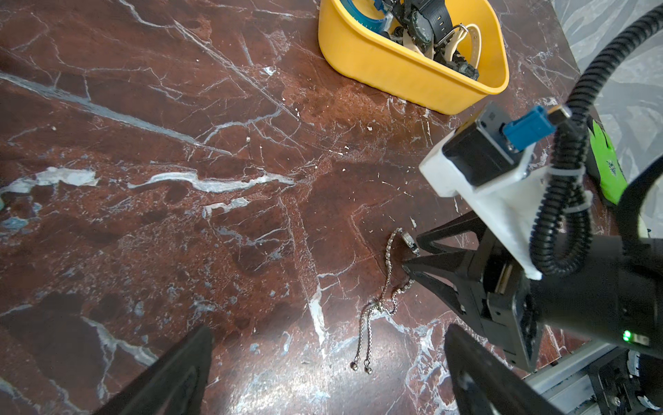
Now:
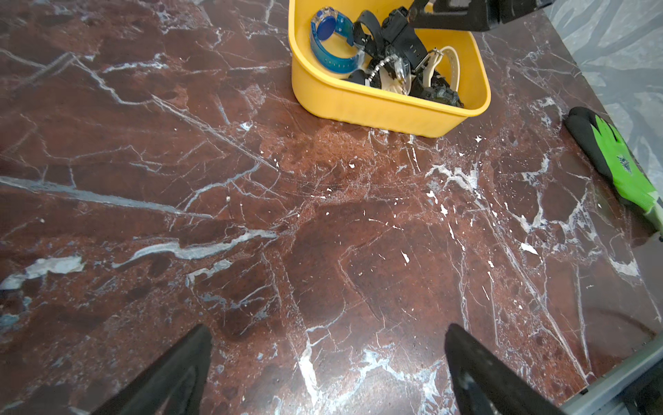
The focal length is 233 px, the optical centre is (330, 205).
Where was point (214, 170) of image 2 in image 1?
[236, 109]
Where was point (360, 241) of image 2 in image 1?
[373, 201]
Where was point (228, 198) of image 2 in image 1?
[248, 139]
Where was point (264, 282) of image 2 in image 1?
[279, 224]
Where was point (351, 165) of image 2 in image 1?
[369, 128]
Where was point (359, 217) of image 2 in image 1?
[374, 178]
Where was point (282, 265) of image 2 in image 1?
[298, 212]
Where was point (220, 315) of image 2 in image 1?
[235, 250]
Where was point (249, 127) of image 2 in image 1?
[272, 72]
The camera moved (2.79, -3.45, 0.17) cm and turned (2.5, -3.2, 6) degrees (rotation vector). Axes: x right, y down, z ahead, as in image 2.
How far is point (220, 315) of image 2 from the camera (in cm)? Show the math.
Match in image 1: (235, 250)
Lens distortion: small, but non-square pixels can throw off triangulation
Depth: about 19.0 cm
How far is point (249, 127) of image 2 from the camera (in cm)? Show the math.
Match in image 1: (272, 72)
Lens distortion: small, but non-square pixels can throw off triangulation
Depth: about 25.1 cm
